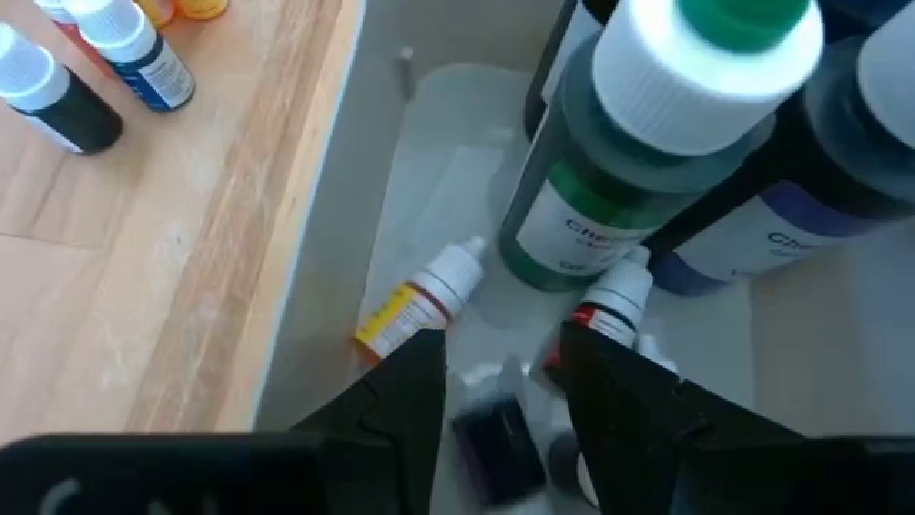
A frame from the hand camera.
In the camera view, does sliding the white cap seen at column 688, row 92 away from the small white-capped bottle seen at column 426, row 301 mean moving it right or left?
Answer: right
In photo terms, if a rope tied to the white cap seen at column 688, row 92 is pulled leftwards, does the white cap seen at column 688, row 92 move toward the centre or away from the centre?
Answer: toward the centre
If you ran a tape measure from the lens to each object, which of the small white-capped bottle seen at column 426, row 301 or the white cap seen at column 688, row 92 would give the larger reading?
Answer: the small white-capped bottle
